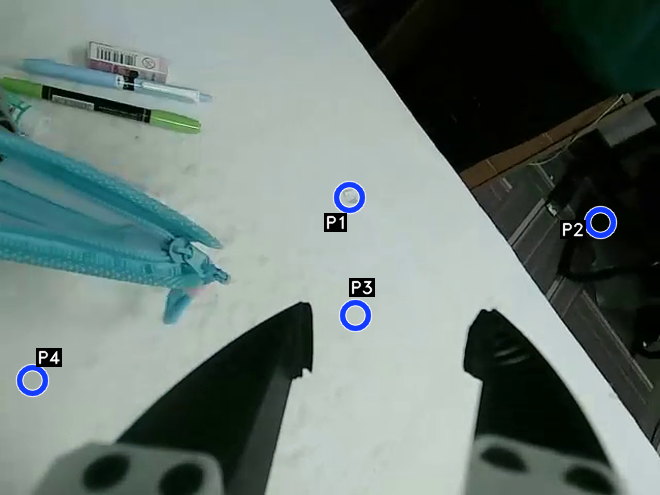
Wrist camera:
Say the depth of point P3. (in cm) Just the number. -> 42.4
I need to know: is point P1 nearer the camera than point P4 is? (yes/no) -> no
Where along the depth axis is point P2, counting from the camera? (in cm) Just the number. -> 192.9
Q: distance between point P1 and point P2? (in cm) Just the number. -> 181.7
